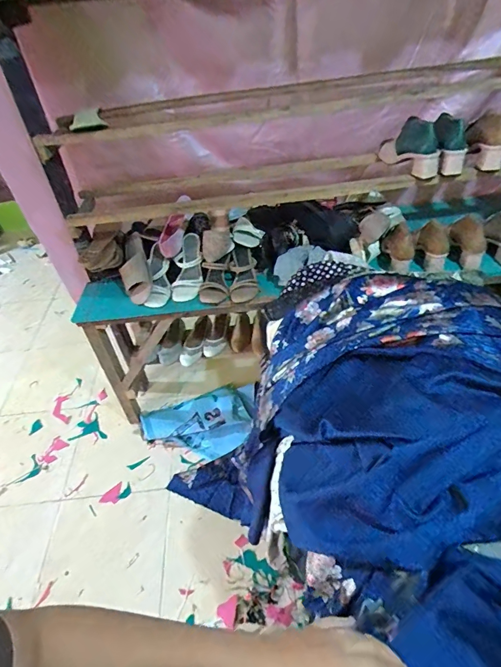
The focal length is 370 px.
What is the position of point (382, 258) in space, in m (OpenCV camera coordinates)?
(0.402, -0.230, 1.134)

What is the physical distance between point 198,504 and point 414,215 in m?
1.28

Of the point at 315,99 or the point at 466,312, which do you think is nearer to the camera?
the point at 466,312

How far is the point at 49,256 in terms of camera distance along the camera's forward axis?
2.47 metres

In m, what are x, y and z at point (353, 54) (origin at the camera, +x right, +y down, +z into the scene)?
(0.274, -0.743, 0.992)

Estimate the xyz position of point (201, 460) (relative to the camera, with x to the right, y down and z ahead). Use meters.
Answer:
(-0.180, 0.469, 1.379)

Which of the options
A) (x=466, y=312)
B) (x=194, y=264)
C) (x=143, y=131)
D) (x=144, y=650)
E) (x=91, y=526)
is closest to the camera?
(x=144, y=650)

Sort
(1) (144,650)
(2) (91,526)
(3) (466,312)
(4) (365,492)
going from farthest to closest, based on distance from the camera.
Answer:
(2) (91,526)
(3) (466,312)
(4) (365,492)
(1) (144,650)

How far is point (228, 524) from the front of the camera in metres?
1.22

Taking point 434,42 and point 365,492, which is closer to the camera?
point 365,492

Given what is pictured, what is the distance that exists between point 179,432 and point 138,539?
37.4 cm

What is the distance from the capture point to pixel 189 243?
3.750 feet

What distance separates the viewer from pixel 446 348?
2.360 ft

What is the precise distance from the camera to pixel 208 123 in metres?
1.05

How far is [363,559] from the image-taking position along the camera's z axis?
56.0 centimetres

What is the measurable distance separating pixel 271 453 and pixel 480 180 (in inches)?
45.62

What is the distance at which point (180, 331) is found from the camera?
1484 mm

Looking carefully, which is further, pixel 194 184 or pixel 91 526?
pixel 91 526

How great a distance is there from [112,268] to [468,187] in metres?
1.22

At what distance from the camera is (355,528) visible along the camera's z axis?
22.05 inches

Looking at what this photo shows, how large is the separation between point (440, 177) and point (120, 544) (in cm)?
144.8

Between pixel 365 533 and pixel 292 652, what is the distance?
259 mm

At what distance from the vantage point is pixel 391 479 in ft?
1.83
